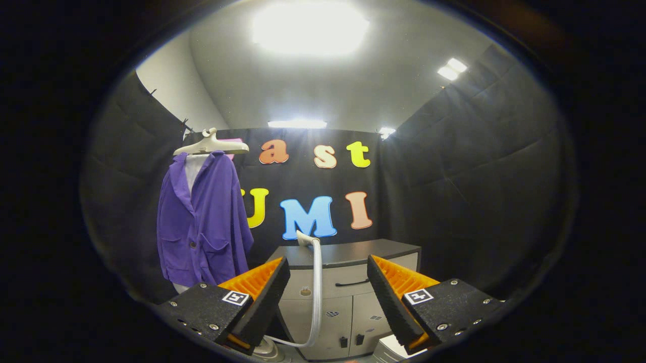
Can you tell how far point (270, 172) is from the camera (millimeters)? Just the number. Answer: 1131
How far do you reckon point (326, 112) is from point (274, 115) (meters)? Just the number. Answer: 1.06
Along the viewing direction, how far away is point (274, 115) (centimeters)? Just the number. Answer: 292
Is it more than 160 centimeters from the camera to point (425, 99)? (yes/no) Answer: yes
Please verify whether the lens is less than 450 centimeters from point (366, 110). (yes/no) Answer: yes
